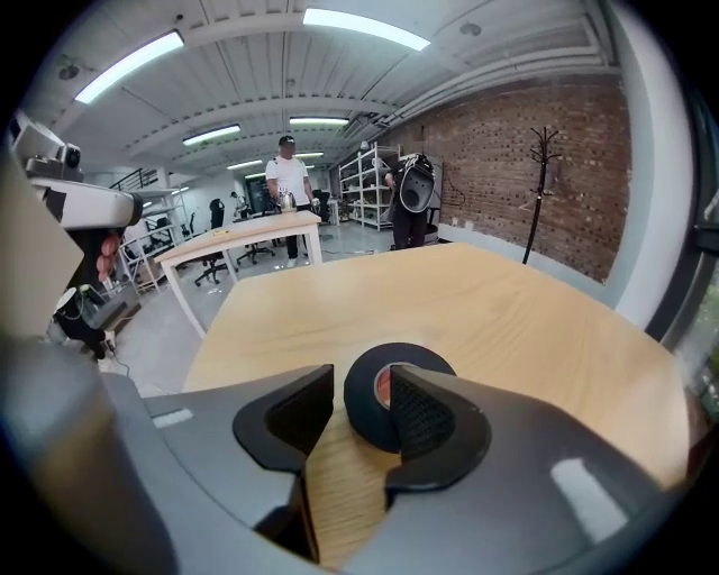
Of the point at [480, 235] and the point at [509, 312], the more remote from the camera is the point at [480, 235].
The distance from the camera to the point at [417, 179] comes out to 4 ft.
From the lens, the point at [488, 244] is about 7 ft away.
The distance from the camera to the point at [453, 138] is 7 ft.
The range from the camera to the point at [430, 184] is 4 ft.
